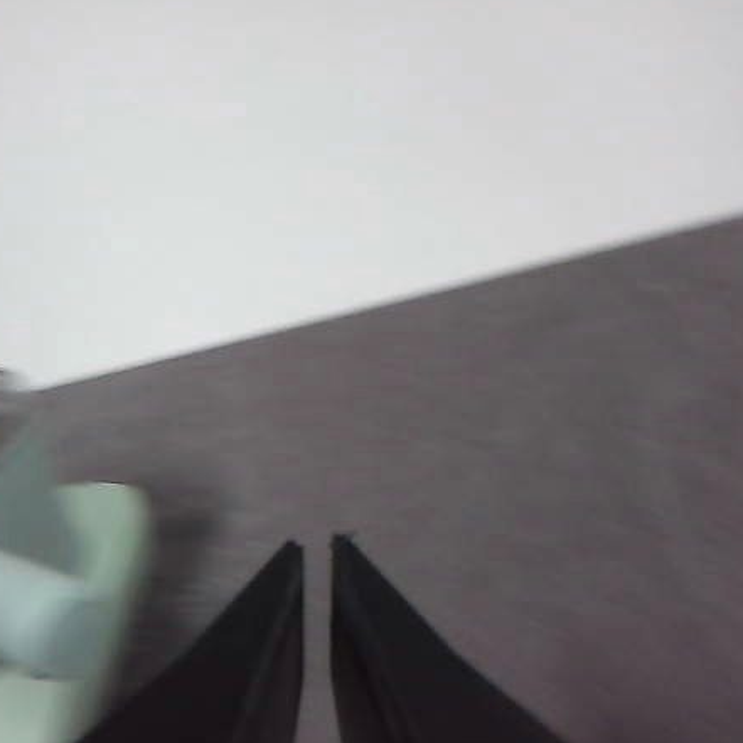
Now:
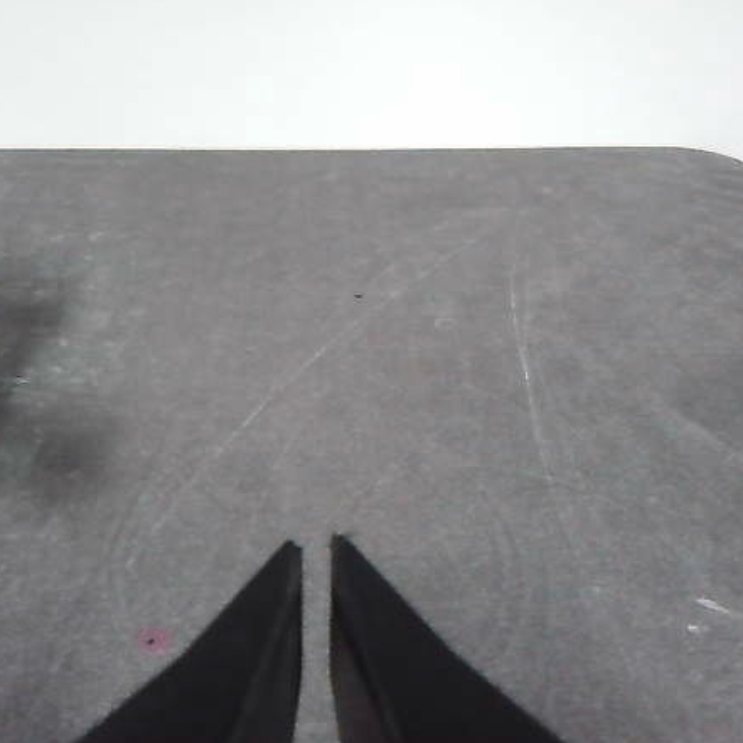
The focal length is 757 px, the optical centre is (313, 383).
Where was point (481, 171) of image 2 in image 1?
[581, 280]
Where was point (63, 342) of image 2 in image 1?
[219, 552]
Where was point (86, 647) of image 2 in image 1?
out of view
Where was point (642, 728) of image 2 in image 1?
out of view
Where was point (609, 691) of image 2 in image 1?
out of view
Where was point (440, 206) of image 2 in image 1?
[546, 329]
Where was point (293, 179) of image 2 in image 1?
[400, 333]
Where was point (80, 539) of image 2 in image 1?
out of view
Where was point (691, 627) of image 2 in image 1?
out of view
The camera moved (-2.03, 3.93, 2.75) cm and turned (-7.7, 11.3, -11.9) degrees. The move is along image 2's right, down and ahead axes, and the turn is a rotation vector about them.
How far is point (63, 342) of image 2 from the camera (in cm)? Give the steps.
Same point in image 1: (219, 552)
Lens distortion: small
With the camera's turn undone = (219, 552) rotated by (7.7, -11.3, 11.9) degrees = (42, 414)
Parallax in y = 414 - 342 = 72 px
Pixels from centre = 414 - 383 = 31 px
Depth = (focal length * move down - pixels from centre * move ahead) / parallax = (757 * 3.93 - 31 * 2.75) / 72 = (2975.01 - 85.25) / 72 = 2889.76 / 72 = 40.1 cm
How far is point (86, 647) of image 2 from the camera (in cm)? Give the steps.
Same point in image 1: out of view, so can't triangulate
Estimated depth: about 24.5 cm
